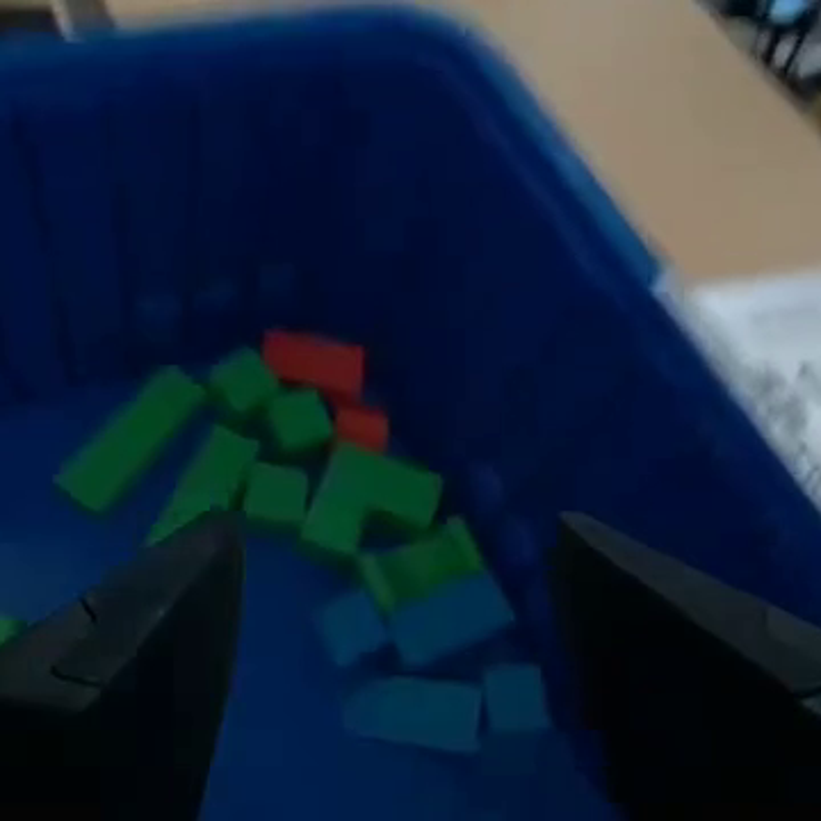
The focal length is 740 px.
If the photo were rotated 180 degrees, which side of the small pale blue block at pixel column 514, row 687 would the green block at pixel column 99, row 475 be on, left or right?
Answer:
Right.
The green block at pixel column 99, row 475 would fall on which page of a book spread, right or left, if the image is printed as-is?
Answer:
Left.
If fog creeps into the image from the top edge, which of the green block at pixel column 99, row 475 or the small pale blue block at pixel column 514, row 687 is swallowed first?
Answer:
The green block.
If you slide a card upward over the picture from the bottom, which of the green block at pixel column 99, row 475 or the small pale blue block at pixel column 514, row 687 disappears later?
Answer:
The green block.
